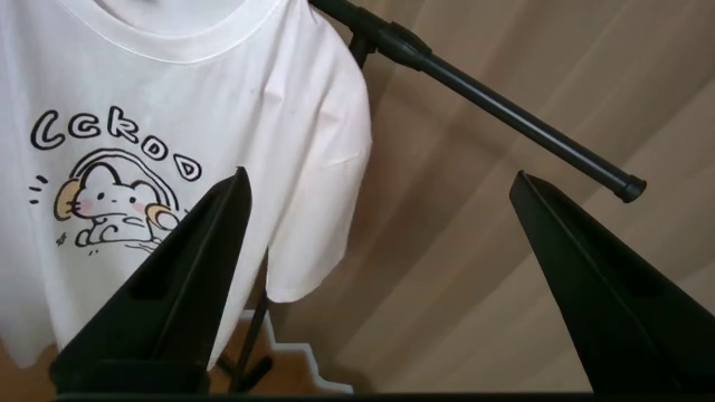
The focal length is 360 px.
Q1. If I'm looking through this camera, how far away is point column 477, row 171 in cm? Leave out the unit.
A1. 65.4

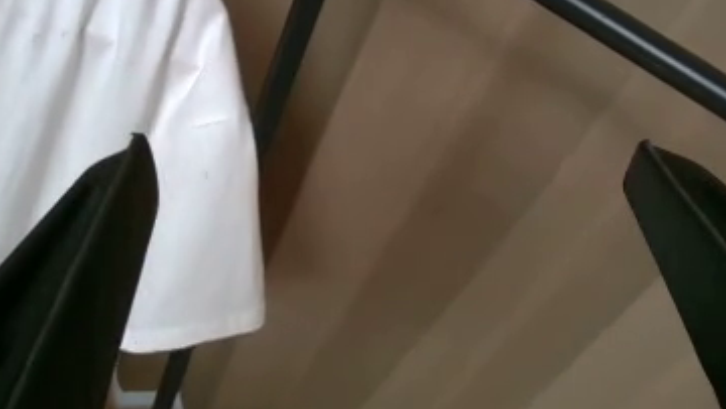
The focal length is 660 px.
Q2. If I'm looking through this camera, how far away is point column 289, row 349 in cm? Leave out the unit.
A2. 104.1

